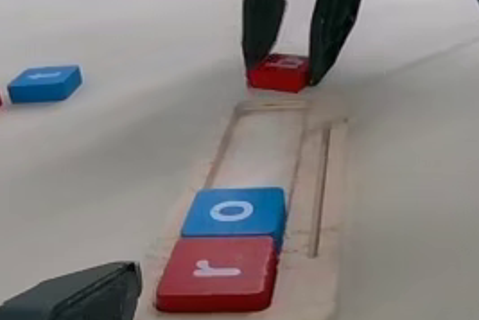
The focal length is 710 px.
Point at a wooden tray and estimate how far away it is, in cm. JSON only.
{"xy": [300, 135], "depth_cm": 31.0}
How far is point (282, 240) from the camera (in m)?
0.228
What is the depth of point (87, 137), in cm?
33.1
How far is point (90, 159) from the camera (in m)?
0.310
